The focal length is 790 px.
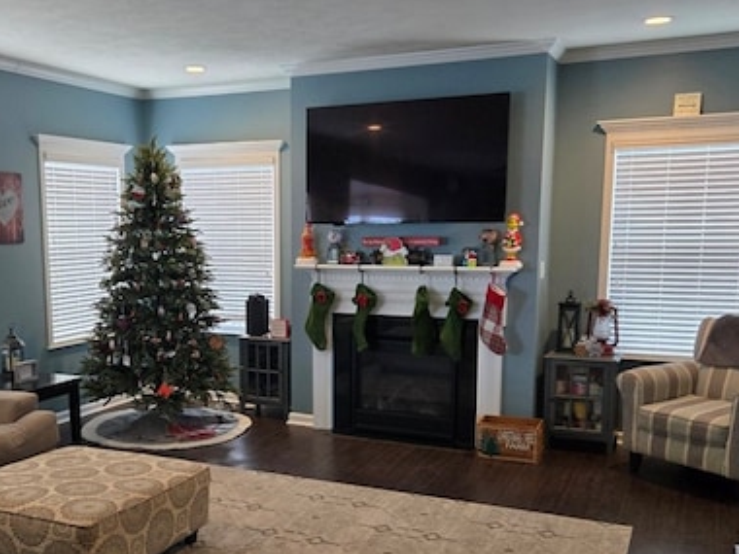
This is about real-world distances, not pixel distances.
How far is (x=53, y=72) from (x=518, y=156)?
3.57 meters

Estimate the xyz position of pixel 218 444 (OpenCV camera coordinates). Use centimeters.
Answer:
(-110, 122, 557)

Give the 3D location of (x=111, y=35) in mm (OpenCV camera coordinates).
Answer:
(-1647, -1533, 5023)

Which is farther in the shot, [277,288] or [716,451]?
[277,288]

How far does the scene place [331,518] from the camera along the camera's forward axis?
417 centimetres

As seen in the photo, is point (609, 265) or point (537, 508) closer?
point (537, 508)

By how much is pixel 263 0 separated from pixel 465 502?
298 centimetres

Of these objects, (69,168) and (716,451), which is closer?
(716,451)

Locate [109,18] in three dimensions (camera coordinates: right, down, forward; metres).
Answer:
(-1.51, -1.50, 4.58)

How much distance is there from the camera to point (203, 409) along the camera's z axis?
21.3 ft

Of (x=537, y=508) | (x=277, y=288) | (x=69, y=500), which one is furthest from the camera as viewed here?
(x=277, y=288)

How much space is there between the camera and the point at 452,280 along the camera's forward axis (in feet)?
18.6

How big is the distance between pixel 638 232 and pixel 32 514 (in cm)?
444

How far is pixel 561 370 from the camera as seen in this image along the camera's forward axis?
5.60 metres

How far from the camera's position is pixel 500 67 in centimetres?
557

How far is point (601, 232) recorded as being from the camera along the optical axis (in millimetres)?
5836

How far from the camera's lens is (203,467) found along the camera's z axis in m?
3.64

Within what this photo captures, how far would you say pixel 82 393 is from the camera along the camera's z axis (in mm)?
6212

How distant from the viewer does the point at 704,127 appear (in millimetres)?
5547

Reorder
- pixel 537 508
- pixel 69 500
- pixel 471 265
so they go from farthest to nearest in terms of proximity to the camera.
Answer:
pixel 471 265
pixel 537 508
pixel 69 500

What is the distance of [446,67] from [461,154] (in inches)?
24.8

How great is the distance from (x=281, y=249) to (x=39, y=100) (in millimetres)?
2267

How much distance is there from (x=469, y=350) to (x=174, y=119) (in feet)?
11.4
